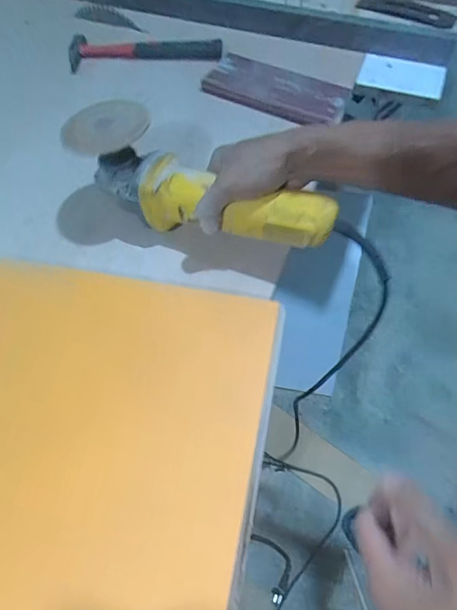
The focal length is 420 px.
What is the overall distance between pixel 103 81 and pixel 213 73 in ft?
0.524

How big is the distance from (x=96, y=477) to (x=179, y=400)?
11.5 cm

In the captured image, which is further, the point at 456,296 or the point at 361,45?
the point at 456,296

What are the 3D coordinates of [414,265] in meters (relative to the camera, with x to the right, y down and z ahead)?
(0.591, -0.125, 1.331)

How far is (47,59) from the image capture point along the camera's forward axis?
0.688 m

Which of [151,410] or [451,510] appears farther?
[451,510]

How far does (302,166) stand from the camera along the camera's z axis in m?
0.372

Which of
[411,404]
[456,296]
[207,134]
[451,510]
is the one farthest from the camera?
[456,296]

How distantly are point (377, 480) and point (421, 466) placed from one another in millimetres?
125

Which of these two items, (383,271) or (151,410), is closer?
(151,410)

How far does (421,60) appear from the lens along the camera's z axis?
24.38 inches

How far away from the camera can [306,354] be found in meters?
1.131

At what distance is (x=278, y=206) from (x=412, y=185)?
4.53 inches

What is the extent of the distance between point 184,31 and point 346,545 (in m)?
1.154

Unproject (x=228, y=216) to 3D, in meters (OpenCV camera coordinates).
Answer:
(0.000, -0.086, 0.407)

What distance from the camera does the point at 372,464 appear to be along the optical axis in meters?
1.108

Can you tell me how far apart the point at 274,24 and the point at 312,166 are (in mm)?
425

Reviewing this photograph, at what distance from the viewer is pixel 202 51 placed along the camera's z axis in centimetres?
64.6

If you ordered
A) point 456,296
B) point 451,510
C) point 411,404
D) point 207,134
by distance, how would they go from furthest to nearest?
1. point 456,296
2. point 411,404
3. point 451,510
4. point 207,134

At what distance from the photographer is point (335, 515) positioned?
1046 millimetres

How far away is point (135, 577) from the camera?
0.410 metres

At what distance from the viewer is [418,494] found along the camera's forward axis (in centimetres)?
106.8

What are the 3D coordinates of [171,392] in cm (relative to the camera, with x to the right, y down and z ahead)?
(-6.2, 9.5, 45.8)
